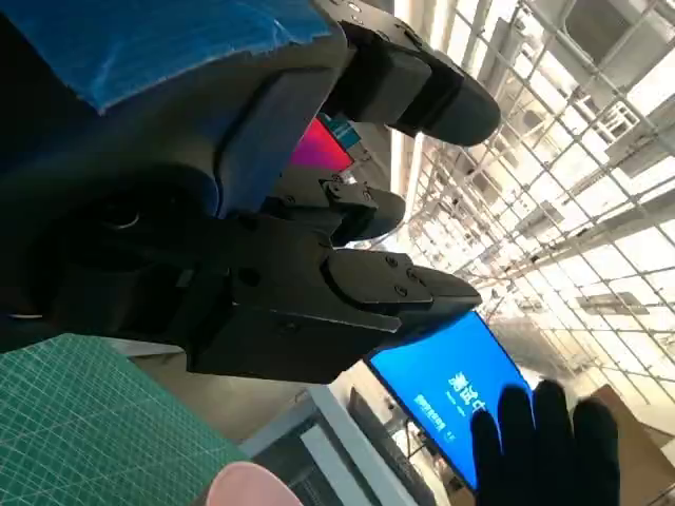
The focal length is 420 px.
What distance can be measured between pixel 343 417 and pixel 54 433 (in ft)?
2.862

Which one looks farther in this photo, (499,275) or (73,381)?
(499,275)

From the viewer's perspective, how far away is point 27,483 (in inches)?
10.64

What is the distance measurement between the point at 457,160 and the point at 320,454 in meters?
4.552

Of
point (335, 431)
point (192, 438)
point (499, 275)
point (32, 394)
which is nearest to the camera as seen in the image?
point (32, 394)

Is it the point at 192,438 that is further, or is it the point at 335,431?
the point at 335,431

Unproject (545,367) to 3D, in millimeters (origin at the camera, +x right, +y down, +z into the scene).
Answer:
(2524, 1346, 4945)

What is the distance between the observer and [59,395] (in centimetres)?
33.8

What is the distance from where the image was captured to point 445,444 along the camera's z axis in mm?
1192

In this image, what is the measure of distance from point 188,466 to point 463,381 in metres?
0.972

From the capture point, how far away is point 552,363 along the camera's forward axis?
4950mm

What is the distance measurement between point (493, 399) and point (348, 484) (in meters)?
0.500

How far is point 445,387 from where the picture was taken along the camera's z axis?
1216 millimetres

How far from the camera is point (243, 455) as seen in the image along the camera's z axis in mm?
558

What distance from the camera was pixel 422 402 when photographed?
1195 millimetres

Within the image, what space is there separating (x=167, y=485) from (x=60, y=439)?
0.390 ft

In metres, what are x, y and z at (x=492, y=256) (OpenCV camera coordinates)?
(1.935, 0.012, 5.127)

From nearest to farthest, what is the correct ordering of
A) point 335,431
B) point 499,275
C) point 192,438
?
point 192,438 → point 335,431 → point 499,275

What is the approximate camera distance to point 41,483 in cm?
27.9

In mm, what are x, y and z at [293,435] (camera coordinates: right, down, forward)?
(-121, 513, 1172)

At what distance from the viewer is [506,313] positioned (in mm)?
5090

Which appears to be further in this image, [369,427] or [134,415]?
[369,427]

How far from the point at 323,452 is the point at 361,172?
13.531 feet
